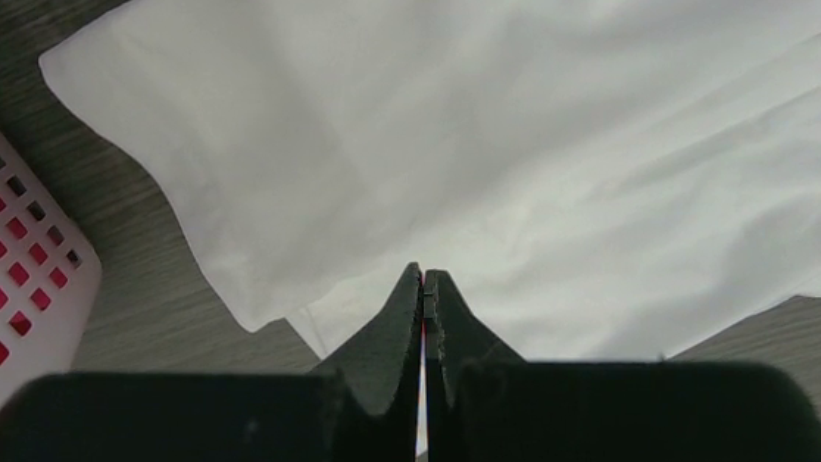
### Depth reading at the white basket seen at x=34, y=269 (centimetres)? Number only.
18.5

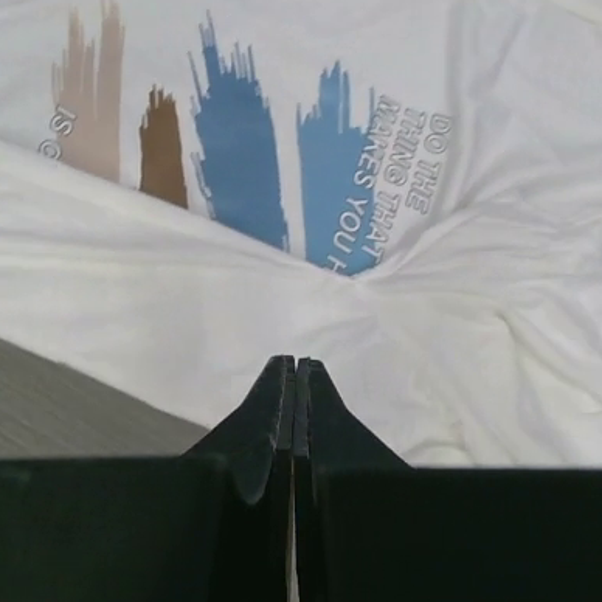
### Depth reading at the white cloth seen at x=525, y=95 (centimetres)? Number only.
36.3

